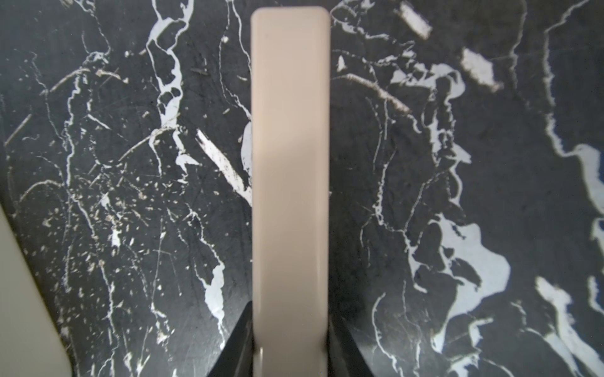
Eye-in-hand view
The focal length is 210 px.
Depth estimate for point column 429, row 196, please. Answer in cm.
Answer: 9.7
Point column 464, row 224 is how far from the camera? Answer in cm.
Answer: 9.5
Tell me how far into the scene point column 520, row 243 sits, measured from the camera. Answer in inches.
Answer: 3.6
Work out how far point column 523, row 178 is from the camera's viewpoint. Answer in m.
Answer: 0.091
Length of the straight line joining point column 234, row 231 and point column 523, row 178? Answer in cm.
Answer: 13.5
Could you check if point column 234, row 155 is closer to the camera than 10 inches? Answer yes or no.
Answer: yes
